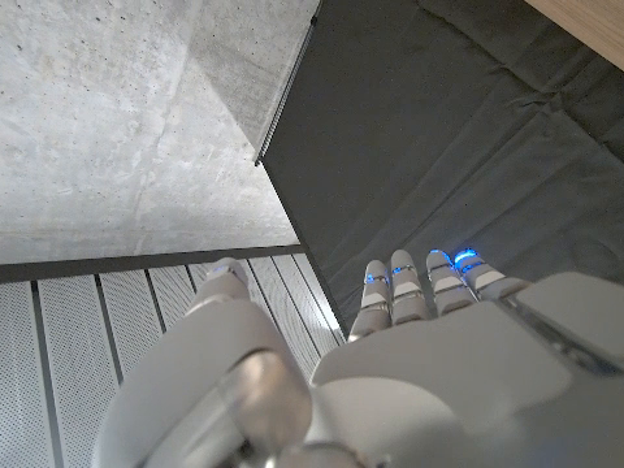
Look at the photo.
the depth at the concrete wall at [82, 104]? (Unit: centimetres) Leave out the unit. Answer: 93.4
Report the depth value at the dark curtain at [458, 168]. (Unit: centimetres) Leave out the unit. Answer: 67.4
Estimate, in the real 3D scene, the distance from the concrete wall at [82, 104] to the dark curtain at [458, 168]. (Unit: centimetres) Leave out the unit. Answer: 109.2
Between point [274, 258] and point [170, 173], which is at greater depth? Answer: point [274, 258]
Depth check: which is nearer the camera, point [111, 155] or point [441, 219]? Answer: point [441, 219]
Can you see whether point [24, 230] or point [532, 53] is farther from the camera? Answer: point [24, 230]
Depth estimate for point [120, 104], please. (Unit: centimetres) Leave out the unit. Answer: 98.3
